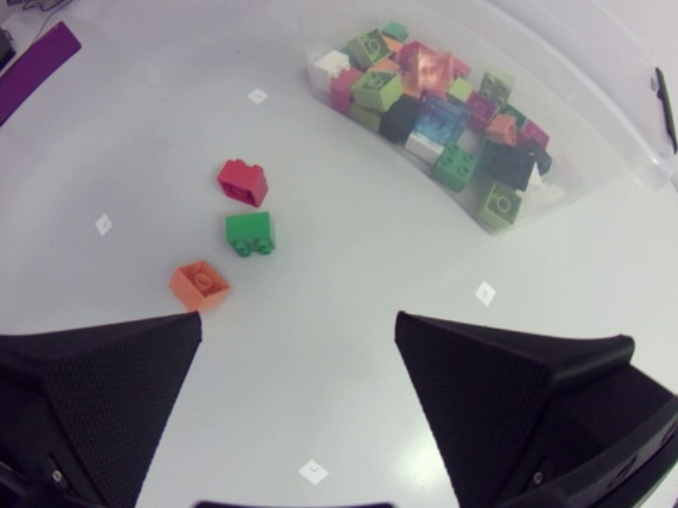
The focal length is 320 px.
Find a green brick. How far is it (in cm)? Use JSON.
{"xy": [250, 227], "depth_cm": 22.4}
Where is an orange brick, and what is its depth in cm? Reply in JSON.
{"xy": [199, 288], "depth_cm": 21.8}
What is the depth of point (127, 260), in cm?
25.4
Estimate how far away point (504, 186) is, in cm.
18.9
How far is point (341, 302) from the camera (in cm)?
23.5
